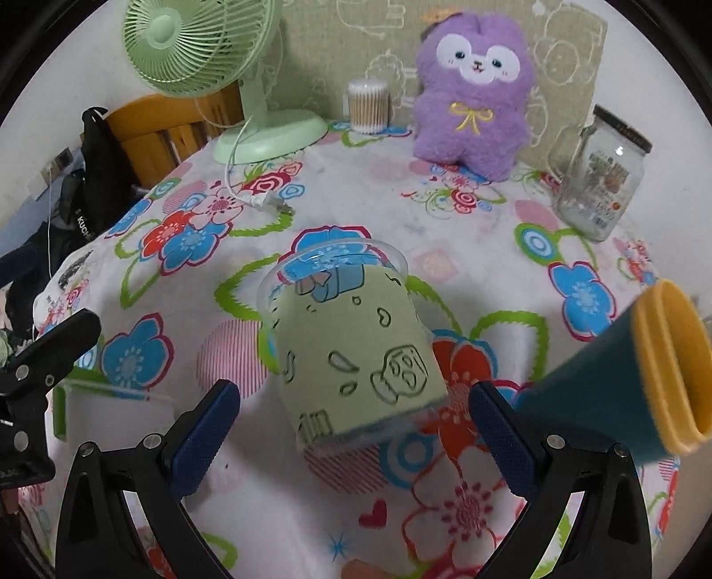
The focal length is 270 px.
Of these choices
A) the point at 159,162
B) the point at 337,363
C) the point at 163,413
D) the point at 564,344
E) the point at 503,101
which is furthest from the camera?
the point at 159,162

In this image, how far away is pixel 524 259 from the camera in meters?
0.197

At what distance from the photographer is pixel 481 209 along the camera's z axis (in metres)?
0.234

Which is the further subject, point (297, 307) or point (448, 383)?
point (448, 383)

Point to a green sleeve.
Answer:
(60,412)

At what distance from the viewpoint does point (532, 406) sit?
4.66 inches

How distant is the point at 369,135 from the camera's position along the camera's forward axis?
331 mm

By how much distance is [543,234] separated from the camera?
217 millimetres

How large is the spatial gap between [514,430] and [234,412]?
10.8 cm

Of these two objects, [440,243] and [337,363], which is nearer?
[337,363]

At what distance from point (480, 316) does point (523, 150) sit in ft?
0.993

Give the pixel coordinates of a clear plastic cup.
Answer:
(352,343)

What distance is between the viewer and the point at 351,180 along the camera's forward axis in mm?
259

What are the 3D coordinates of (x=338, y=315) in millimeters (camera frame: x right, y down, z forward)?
(-5, 4, 96)

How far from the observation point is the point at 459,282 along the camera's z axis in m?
0.185

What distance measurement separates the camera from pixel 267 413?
139 millimetres

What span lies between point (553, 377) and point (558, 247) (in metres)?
0.164

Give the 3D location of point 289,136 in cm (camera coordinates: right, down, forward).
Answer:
(-8.3, -21.8, 30.2)

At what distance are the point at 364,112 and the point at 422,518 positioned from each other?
0.428 meters
